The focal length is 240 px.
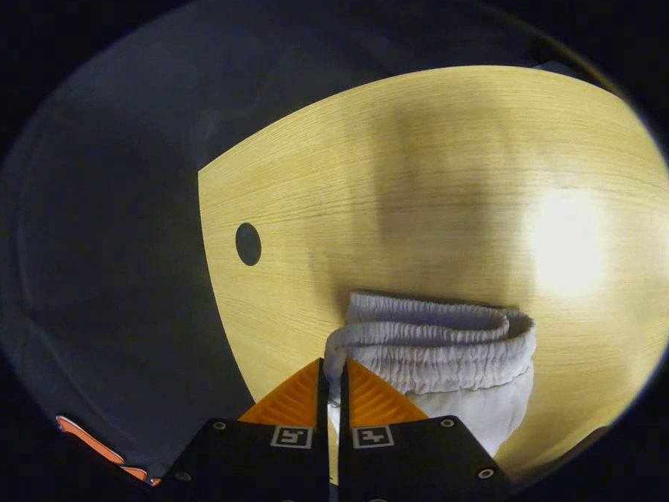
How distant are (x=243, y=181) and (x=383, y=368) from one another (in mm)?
269

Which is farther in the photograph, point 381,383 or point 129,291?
point 129,291

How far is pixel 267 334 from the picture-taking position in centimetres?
28.4

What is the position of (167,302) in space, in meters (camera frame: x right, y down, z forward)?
(-0.258, 0.086, 0.292)

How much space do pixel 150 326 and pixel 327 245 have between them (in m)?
0.30

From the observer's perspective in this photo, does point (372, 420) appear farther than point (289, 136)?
No

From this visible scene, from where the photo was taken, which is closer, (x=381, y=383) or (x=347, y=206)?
(x=381, y=383)

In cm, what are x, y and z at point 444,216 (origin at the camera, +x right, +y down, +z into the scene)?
(7.5, -2.7, 14.8)

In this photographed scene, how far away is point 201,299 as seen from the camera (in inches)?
13.53

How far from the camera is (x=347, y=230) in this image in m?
0.19

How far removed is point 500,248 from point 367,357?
0.399 feet

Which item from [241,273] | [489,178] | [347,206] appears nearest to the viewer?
[489,178]

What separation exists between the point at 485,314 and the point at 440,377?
0.189 feet

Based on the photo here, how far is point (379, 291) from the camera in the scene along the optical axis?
18.5cm

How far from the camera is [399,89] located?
0.14m

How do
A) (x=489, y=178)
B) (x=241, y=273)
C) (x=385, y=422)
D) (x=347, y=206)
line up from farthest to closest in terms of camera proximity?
(x=241, y=273)
(x=347, y=206)
(x=489, y=178)
(x=385, y=422)

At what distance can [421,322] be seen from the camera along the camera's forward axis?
15.7 cm

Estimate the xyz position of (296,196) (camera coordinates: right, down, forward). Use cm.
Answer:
(-3.6, -6.0, 22.0)

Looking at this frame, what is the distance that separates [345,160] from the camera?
0.18 metres

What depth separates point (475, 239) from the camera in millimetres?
138

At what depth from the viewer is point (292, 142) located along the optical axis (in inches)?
8.45

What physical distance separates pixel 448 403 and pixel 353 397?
92 millimetres

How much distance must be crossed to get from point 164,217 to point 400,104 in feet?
1.16
